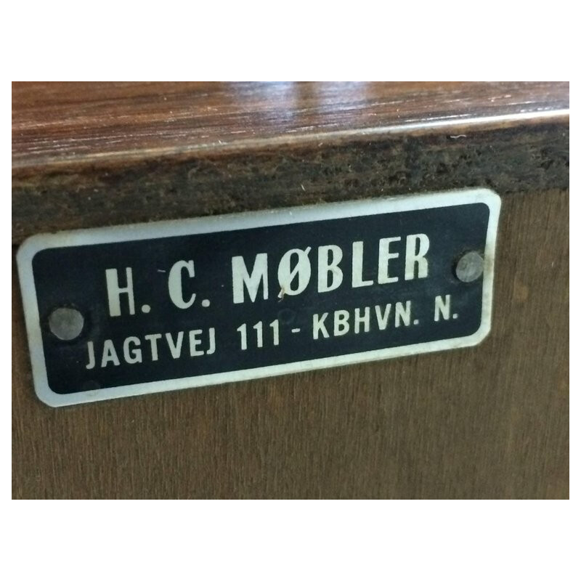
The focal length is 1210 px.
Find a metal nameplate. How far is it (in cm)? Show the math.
Pixel: (257, 294)
Edge pixels: (28, 323), (493, 261)
Apparent size = sqrt((493 - 28)**2 + (323 - 261)**2) = 469 px
True size ~ 4.9 cm
Depth = focal length * true size / apparent size = 1210 * 4.9 / 469 = 12.6 cm
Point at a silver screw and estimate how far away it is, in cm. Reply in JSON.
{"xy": [66, 323], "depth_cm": 12.1}
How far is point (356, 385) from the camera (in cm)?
13.6
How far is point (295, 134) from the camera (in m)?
0.122
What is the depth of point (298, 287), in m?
0.127
